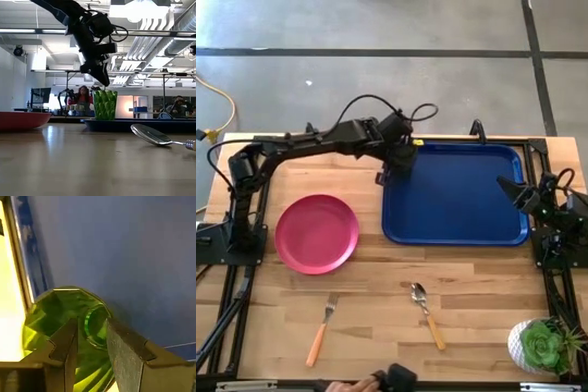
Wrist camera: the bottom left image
gripper advance to level with the cup seen at 56,311	46 mm
